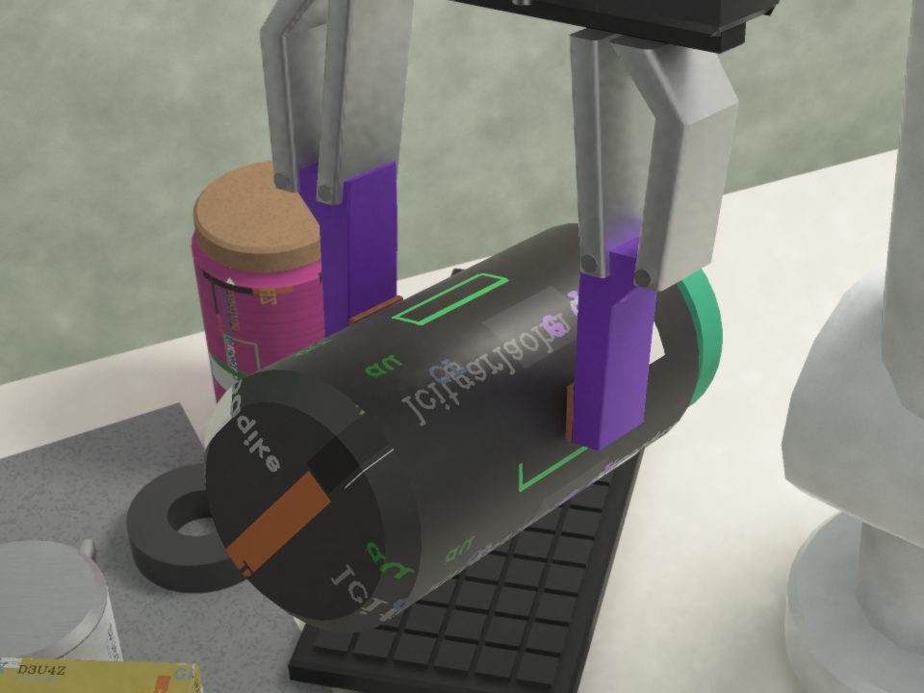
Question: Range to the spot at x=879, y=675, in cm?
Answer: Roughly 91.5 cm from the viewpoint.

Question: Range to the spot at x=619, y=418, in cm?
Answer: Roughly 53.0 cm from the viewpoint.

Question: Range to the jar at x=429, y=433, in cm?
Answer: Roughly 49.4 cm from the viewpoint.

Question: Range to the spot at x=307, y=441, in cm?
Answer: Roughly 49.1 cm from the viewpoint.

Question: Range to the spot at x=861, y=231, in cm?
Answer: Roughly 121.7 cm from the viewpoint.

